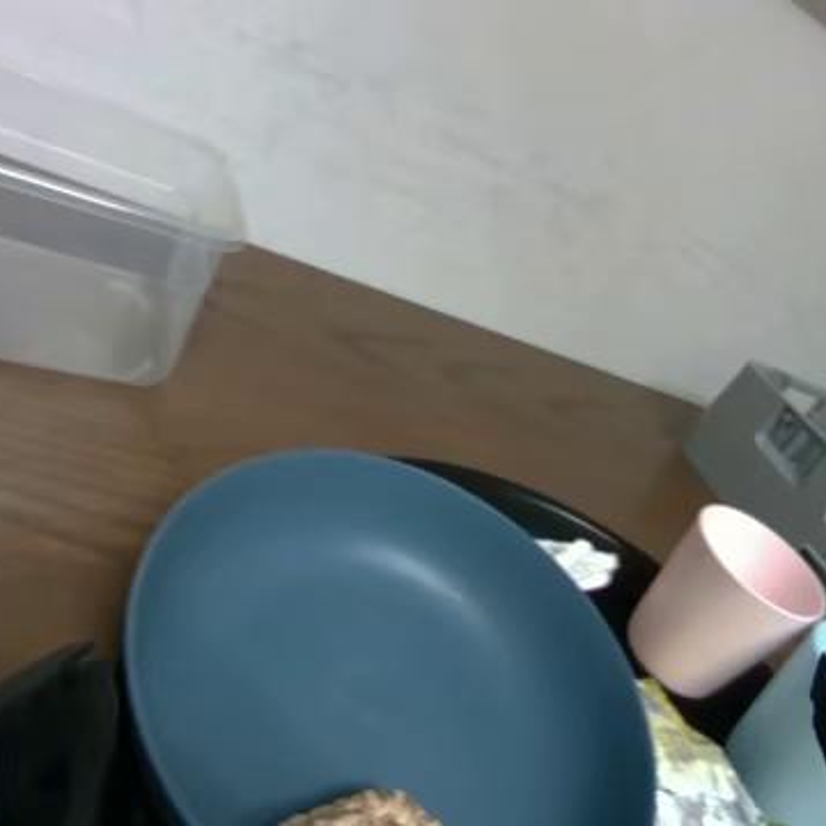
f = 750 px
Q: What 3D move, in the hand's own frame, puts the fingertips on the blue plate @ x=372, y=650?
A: In the tool frame, the offset from the fingertips to the blue plate @ x=372, y=650 is 1.6 inches to the left, 6.2 inches down and 6.7 inches forward.
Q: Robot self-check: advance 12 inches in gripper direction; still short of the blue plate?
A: Nope
